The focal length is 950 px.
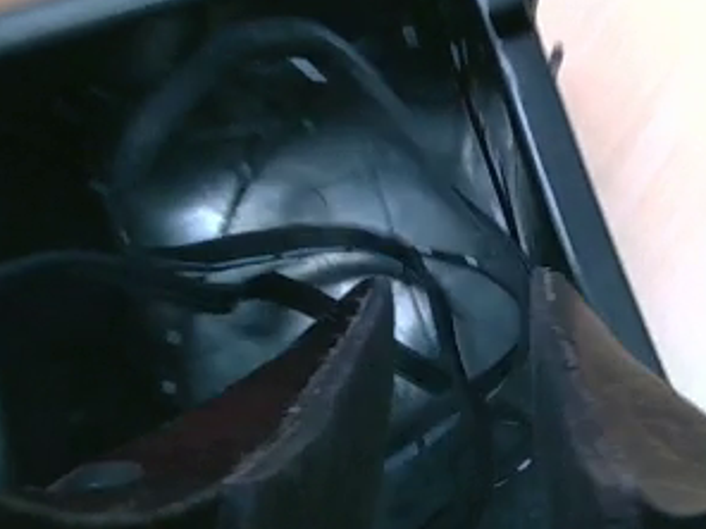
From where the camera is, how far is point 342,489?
0.333 feet

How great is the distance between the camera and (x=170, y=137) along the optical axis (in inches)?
9.13

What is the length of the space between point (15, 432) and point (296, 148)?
10.1 cm

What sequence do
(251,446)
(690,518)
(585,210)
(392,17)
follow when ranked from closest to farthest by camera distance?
1. (690,518)
2. (251,446)
3. (585,210)
4. (392,17)

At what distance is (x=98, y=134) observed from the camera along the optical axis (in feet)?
0.71

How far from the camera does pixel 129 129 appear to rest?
219 mm

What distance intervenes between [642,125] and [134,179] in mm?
130

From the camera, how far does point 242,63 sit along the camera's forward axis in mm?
205

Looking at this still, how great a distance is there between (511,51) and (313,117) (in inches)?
3.46

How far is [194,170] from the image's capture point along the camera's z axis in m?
0.24

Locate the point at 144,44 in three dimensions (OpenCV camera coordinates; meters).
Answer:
(-0.040, -0.043, 0.186)

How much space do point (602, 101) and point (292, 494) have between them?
18.6cm

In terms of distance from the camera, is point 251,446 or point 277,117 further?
point 277,117

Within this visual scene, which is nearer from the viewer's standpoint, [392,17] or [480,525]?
[392,17]

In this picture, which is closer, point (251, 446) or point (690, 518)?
point (690, 518)

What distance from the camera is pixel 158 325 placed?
0.24 m

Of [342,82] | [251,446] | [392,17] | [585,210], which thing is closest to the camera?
[251,446]

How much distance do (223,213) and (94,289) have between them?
0.130 feet

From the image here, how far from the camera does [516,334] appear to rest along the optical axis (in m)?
0.23

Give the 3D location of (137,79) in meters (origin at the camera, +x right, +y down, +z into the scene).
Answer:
(-0.043, -0.038, 0.197)

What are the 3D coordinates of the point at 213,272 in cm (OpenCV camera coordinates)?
(-3.4, 0.2, 24.4)

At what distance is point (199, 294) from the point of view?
0.24m

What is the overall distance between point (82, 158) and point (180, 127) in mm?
23
